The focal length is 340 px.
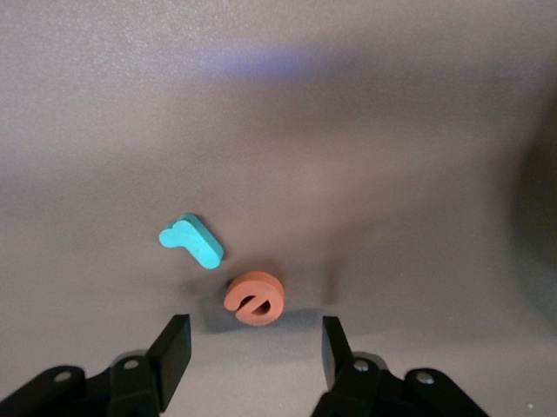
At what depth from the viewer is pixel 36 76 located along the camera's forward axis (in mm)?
123

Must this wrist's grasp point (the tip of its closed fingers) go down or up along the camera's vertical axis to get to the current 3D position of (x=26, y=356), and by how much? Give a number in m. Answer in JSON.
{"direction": "down", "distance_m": 0.020}

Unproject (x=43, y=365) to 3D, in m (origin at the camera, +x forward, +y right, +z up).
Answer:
(0.184, -0.131, -0.086)

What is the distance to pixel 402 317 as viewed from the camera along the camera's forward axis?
16.0 cm

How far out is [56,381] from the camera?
10.1 centimetres

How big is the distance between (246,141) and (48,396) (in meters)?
0.10

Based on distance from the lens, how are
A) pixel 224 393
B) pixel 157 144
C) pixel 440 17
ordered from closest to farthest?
pixel 440 17, pixel 157 144, pixel 224 393

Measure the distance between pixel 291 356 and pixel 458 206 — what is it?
0.11m

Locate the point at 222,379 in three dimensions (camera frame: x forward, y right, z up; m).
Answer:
(0.183, -0.032, -0.093)

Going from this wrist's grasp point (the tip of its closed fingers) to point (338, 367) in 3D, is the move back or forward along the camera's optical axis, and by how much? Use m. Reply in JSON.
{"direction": "back", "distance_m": 0.046}

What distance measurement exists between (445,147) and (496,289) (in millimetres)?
74

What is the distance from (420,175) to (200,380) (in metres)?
0.15

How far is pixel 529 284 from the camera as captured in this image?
0.490 ft

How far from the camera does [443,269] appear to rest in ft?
0.49

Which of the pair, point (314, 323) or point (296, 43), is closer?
point (296, 43)

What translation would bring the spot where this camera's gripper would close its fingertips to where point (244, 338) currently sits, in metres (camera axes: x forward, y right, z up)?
(0.006, -0.008, -0.005)

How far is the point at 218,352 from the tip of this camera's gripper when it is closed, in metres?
0.03

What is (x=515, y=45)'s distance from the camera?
112mm

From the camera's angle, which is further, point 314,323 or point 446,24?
point 314,323

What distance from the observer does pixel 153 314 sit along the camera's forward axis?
0.17m

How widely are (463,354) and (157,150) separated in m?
0.17

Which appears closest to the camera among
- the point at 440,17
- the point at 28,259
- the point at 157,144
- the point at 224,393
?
the point at 440,17

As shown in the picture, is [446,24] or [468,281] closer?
[446,24]

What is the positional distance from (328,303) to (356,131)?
8.1 centimetres

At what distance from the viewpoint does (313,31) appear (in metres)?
0.11

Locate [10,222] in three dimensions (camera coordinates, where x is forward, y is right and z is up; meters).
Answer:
(0.148, -0.120, -0.006)

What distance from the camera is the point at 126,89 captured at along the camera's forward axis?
4.86 inches
